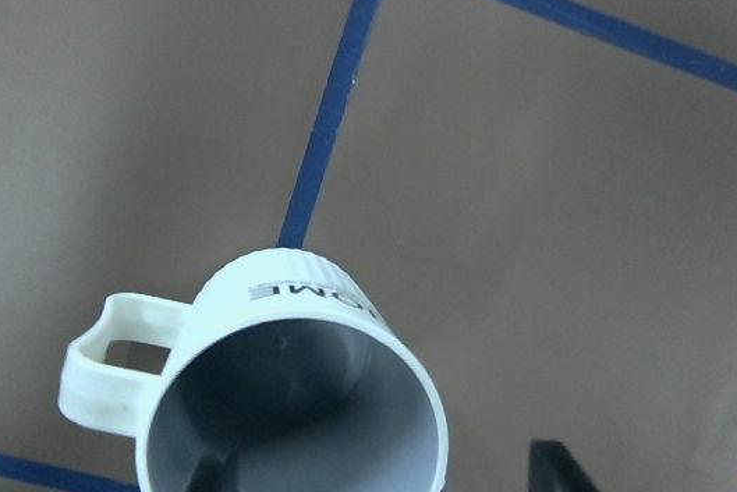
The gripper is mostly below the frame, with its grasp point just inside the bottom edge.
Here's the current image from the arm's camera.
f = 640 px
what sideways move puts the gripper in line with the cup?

Left 3.1 centimeters

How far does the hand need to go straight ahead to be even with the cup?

Approx. 11.4 centimeters

